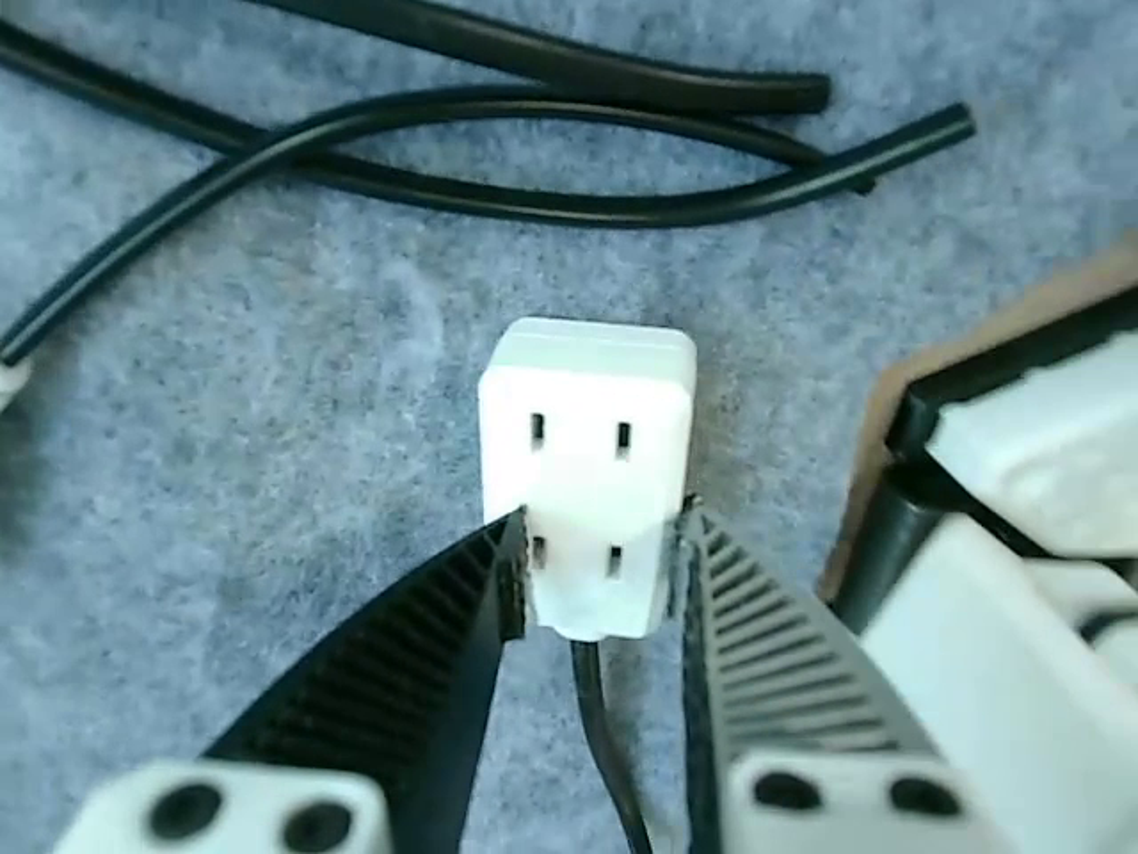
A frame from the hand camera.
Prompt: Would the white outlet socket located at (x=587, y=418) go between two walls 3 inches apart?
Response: yep

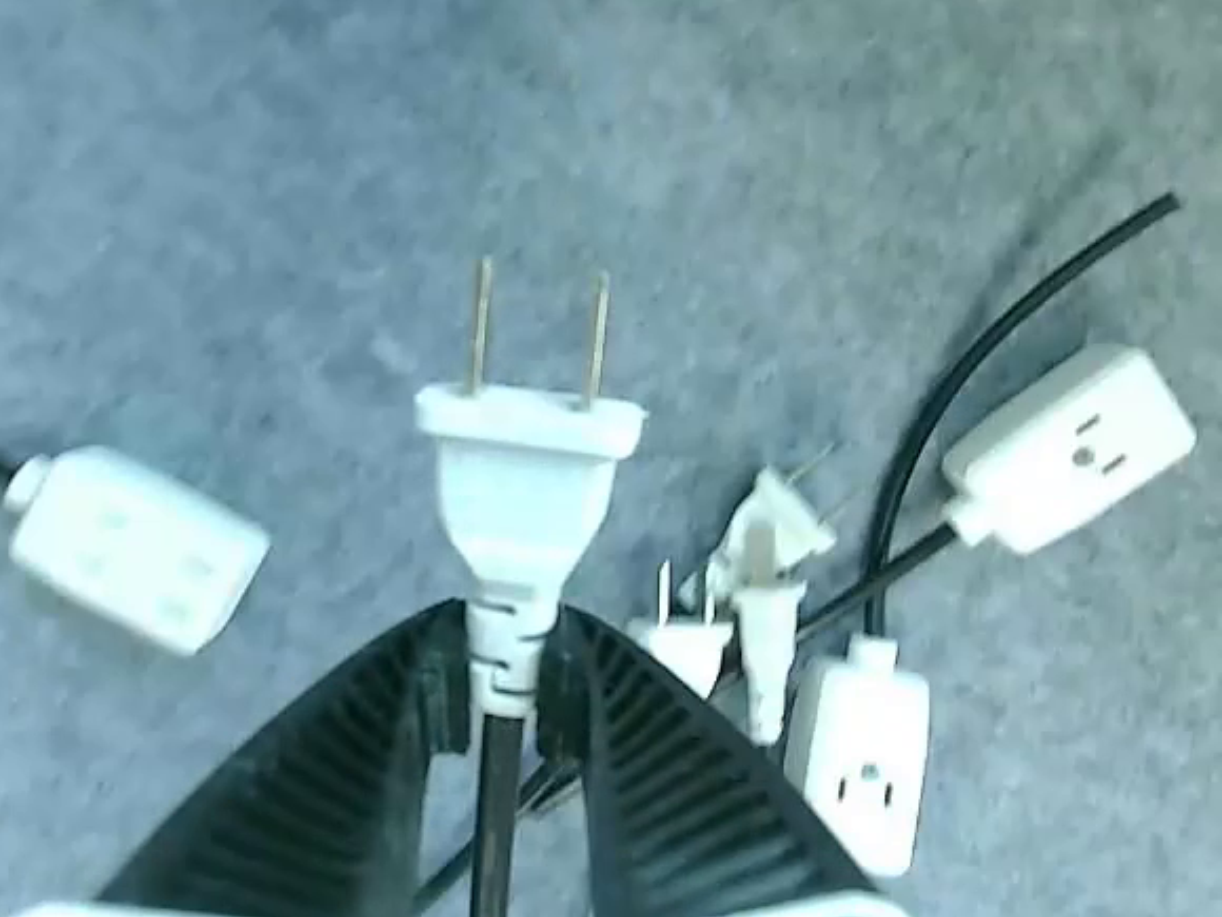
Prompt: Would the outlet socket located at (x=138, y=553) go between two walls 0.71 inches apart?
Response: nope

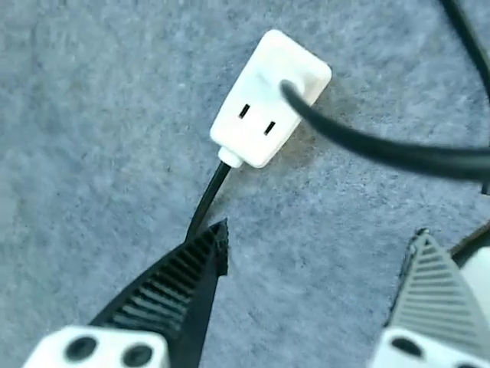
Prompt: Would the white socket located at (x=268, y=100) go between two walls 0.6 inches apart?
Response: nope

